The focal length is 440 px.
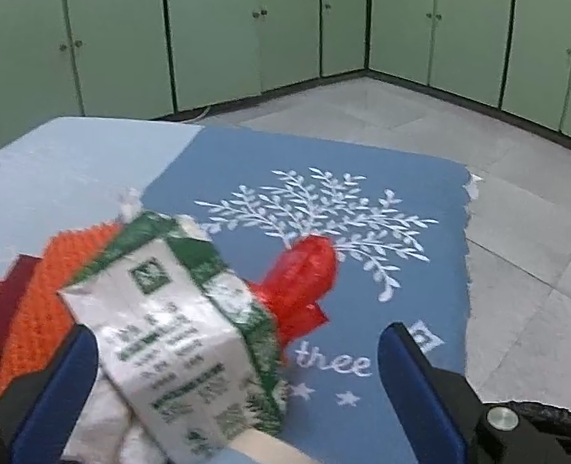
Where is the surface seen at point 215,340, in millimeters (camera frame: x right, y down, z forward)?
(-28, 44, 171)

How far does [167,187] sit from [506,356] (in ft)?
2.662

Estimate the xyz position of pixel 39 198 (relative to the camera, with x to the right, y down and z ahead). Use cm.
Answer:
(-25.5, -3.4, 40.5)

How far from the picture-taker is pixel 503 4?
69.22 inches

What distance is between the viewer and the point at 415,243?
0.350 meters

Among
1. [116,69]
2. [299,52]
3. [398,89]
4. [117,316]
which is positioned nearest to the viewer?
[117,316]

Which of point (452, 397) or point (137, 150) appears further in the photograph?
point (137, 150)

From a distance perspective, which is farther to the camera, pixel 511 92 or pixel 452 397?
pixel 511 92

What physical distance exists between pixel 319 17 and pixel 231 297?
2.316m

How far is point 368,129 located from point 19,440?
6.355ft

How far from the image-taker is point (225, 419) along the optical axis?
0.179 meters

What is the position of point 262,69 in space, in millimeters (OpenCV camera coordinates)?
(-105, -802, 2072)

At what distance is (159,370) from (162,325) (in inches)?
0.81

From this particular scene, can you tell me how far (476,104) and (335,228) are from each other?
6.982ft

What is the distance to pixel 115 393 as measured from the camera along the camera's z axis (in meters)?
0.150

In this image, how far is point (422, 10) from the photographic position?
6.970 feet

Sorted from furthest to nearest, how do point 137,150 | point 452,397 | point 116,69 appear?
point 116,69 → point 137,150 → point 452,397

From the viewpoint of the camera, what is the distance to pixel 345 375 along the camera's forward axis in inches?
9.66

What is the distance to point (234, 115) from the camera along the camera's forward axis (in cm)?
201.0

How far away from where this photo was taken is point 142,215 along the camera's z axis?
19.4 cm

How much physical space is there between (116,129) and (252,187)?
247mm

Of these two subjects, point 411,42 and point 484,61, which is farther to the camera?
point 411,42

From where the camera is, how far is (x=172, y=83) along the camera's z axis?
1.798 metres
